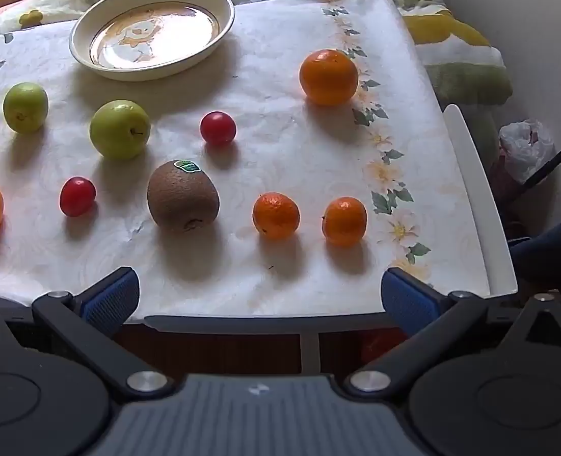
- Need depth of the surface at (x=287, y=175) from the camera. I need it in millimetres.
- approx. 316 mm
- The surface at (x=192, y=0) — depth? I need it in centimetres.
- approx. 41.1 cm
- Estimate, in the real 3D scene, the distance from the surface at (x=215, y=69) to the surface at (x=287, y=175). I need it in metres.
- approx. 0.152 m
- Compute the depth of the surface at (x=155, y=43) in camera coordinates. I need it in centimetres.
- approx. 37.9 cm
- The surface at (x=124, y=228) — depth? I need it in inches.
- approx. 11.1 in
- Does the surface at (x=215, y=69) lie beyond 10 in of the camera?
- yep
